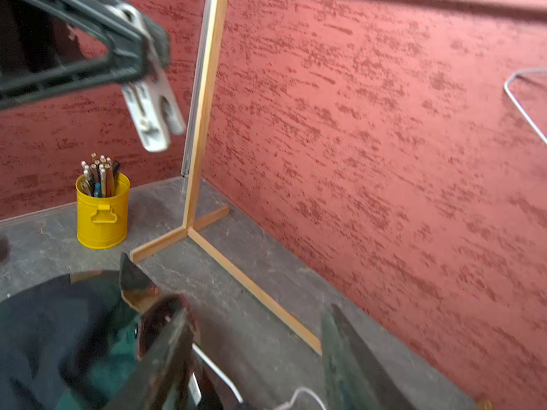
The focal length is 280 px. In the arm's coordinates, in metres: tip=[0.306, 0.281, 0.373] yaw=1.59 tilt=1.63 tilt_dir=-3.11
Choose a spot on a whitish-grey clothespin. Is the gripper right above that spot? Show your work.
Whitish-grey clothespin: at (154, 111)
Going straight down, the gripper lands: below the picture
Gap right in the picture ≈ -0.055 m
Gap up in the picture ≈ 0.051 m
Picture right, in the arm's axes = (cos(yaw), sin(yaw)) = (cos(1.59), sin(1.59)) = (-0.019, 1.000)
Picture up, in the arm's axes = (-sin(yaw), cos(yaw)) = (-1.000, -0.019)
Move = gap right × picture right + gap up × picture up = -0.055 × (-0.019, 1.000) + 0.051 × (-1.000, -0.019) = (-0.050, -0.056) m
New position = tip + move = (0.306, 0.281) + (-0.050, -0.056) = (0.256, 0.225) m
Length of the move = √((-0.050)² + (-0.056)²) = 0.075 m
Lined up (within 0.02 m)? 0.075 ≥ 0.02, so no
